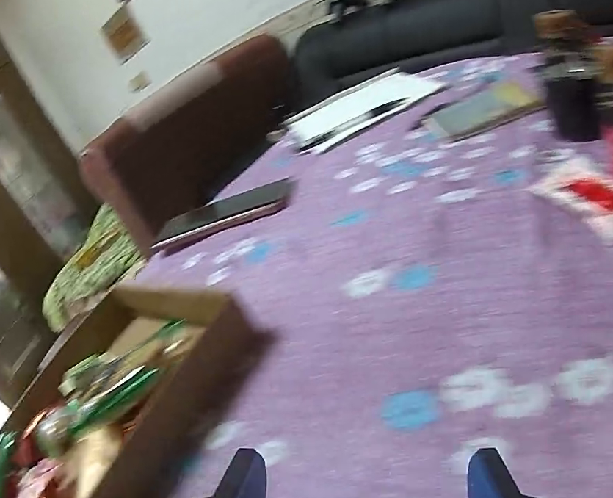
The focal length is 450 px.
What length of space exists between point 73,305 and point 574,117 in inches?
92.07

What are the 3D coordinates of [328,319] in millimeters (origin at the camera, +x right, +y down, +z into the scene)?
(13, 42, 269)

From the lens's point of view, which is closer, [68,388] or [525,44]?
[68,388]

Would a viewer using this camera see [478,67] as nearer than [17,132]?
Yes

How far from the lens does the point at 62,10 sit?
2305 mm

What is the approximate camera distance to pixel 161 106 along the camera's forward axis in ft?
4.676

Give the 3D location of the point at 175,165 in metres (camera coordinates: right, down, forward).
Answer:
(-0.438, -0.288, 1.452)

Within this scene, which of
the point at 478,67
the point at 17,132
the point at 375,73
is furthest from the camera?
the point at 17,132

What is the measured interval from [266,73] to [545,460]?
182.8 cm

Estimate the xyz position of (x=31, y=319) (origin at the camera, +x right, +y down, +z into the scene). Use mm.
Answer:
(-1970, 387, 2756)

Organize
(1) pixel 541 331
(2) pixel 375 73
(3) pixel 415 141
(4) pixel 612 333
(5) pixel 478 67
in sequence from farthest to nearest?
1. (2) pixel 375 73
2. (5) pixel 478 67
3. (3) pixel 415 141
4. (1) pixel 541 331
5. (4) pixel 612 333

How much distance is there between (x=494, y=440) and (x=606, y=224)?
0.441 ft

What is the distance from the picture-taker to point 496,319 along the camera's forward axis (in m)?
0.203

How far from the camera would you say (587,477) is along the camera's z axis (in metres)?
0.121

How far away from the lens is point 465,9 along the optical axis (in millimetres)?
1212

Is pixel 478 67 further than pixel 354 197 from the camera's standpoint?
Yes

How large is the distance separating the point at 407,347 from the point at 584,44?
1.112 feet

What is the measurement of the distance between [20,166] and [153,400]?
3.350 metres

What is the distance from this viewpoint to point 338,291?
288 millimetres

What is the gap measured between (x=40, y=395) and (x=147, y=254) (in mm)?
1202

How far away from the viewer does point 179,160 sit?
4.807 ft

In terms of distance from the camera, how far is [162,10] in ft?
6.687

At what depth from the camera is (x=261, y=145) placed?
64.41 inches
